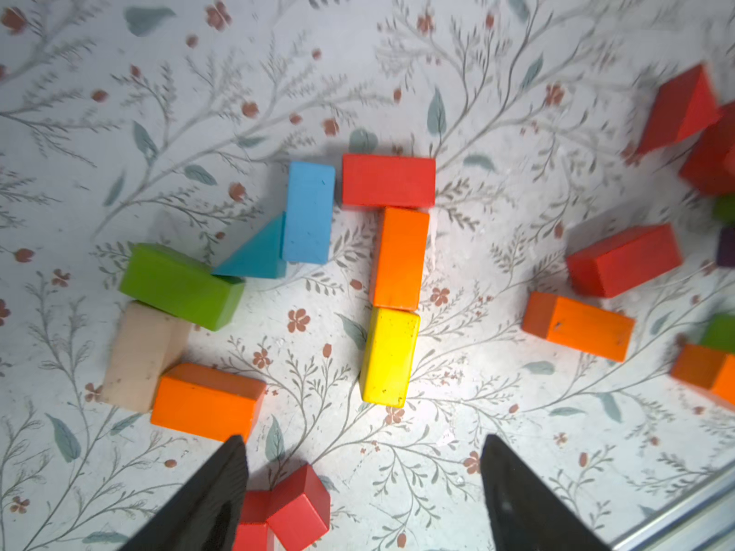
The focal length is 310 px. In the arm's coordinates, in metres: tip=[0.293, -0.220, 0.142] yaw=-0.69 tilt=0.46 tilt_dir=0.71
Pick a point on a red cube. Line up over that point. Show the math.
Red cube: at (299, 517)
Going straight down, the gripper lands at: (347, 347)
Gap right in the picture ≈ -0.033 m
Gap up in the picture ≈ -0.096 m
Picture right, in the arm's axes = (cos(yaw), sin(yaw)) = (cos(-0.69), sin(-0.69)) = (0.771, -0.637)
Picture up, in the arm's axes = (-sin(yaw), cos(yaw)) = (0.637, 0.771)
Move = gap right × picture right + gap up × picture up = -0.033 × (0.771, -0.637) + (-0.096) × (0.637, 0.771) = (-0.087, -0.053) m
New position = tip + move = (0.293, -0.220) + (-0.087, -0.053) = (0.206, -0.273) m
Distance to move = √((-0.087)² + (-0.053)²) = 0.102 m
Lined up before the move (within 0.02 m)? 0.102 ≥ 0.02, so no
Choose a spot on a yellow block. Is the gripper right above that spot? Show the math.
Yellow block: at (384, 377)
Going straight down, the gripper lands at: (347, 347)
Gap right in the picture ≈ 0.022 m
Gap up in the picture ≈ -0.011 m
Picture right, in the arm's axes = (cos(yaw), sin(yaw)) = (cos(-0.69), sin(-0.69)) = (0.771, -0.637)
Picture up, in the arm's axes = (-sin(yaw), cos(yaw)) = (0.637, 0.771)
Move = gap right × picture right + gap up × picture up = 0.022 × (0.771, -0.637) + (-0.011) × (0.637, 0.771) = (0.010, -0.022) m
New position = tip + move = (0.293, -0.220) + (0.010, -0.022) = (0.303, -0.242) m
Distance to move = √(0.010² + (-0.022)²) = 0.024 m
Lined up (within 0.02 m)? 0.024 ≥ 0.02, so no
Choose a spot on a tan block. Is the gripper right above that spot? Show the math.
Tan block: at (152, 335)
Going straight down, the gripper lands at: (347, 347)
Gap right in the picture ≈ -0.117 m
Gap up in the picture ≈ 0.016 m
Picture right, in the arm's axes = (cos(yaw), sin(yaw)) = (cos(-0.69), sin(-0.69)) = (0.771, -0.637)
Picture up, in the arm's axes = (-sin(yaw), cos(yaw)) = (0.637, 0.771)
Move = gap right × picture right + gap up × picture up = -0.117 × (0.771, -0.637) + 0.016 × (0.637, 0.771) = (-0.080, 0.087) m
New position = tip + move = (0.293, -0.220) + (-0.080, 0.087) = (0.213, -0.133) m
Distance to move = √((-0.080)² + 0.087²) = 0.118 m
Lined up (within 0.02 m)? 0.118 ≥ 0.02, so no
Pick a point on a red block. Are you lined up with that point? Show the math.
Red block: at (636, 255)
Going straight down, the gripper lands at: (347, 347)
Gap right in the picture ≈ 0.193 m
Gap up in the picture ≈ 0.061 m
Picture right, in the arm's axes = (cos(yaw), sin(yaw)) = (cos(-0.69), sin(-0.69)) = (0.771, -0.637)
Picture up, in the arm's axes = (-sin(yaw), cos(yaw)) = (0.637, 0.771)
Move = gap right × picture right + gap up × picture up = 0.193 × (0.771, -0.637) + 0.061 × (0.637, 0.771) = (0.188, -0.076) m
New position = tip + move = (0.293, -0.220) + (0.188, -0.076) = (0.481, -0.296) m
Distance to move = √(0.188² + (-0.076)²) = 0.203 m
Lined up (within 0.02 m)? 0.203 ≥ 0.02, so no
